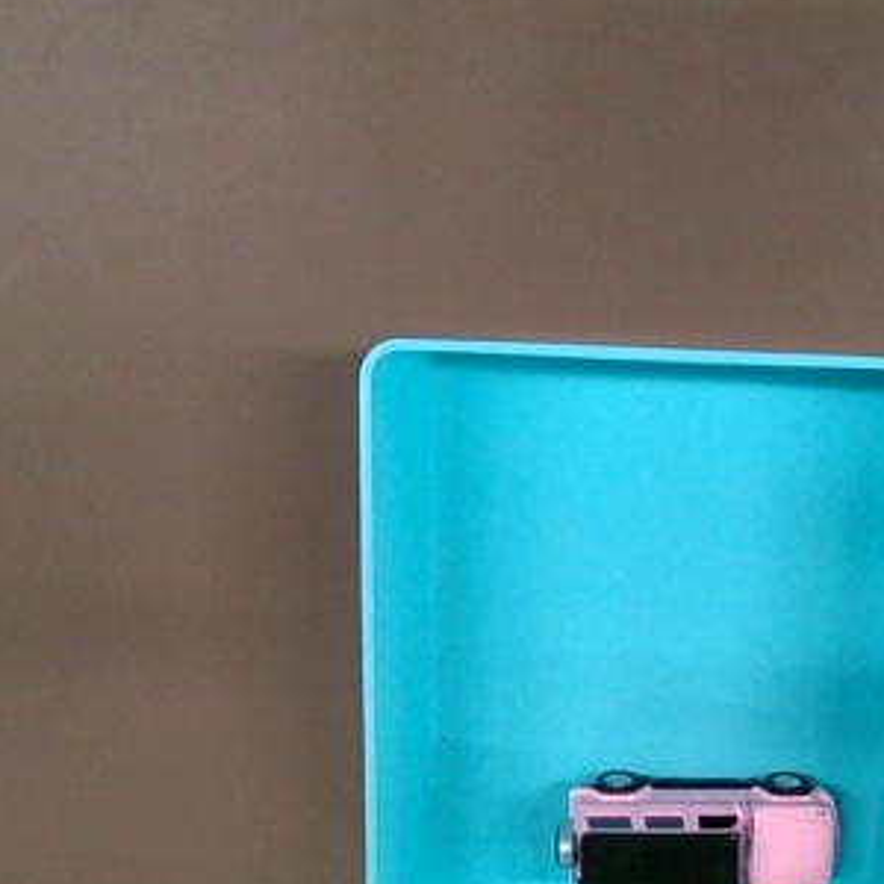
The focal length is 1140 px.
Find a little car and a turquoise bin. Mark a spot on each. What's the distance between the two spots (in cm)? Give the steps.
Little car: pixel (649, 844), depth ≈ 48.4 cm
Turquoise bin: pixel (714, 564), depth ≈ 52.0 cm
Offset in the image plane ≈ 12.3 cm
Depth offset = 52.0 - 48.4 = 3.6 cm
Straight-line distance = √(offset in the image plane² + depth offset²) = √(12.3² + 3.6²) = 12.8 cm
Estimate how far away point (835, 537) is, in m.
0.514
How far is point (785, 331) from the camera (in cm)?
49.5
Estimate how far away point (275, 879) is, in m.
0.572
